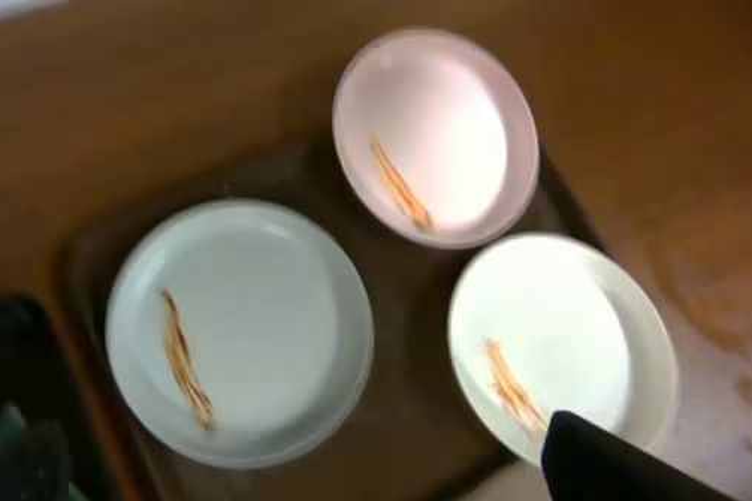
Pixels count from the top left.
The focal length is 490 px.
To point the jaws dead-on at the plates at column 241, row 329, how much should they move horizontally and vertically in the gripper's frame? left: 5.1 centimeters; down: 13.0 centimeters
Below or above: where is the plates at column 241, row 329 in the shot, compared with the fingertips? above
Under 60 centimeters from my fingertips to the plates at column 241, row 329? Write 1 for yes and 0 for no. 1
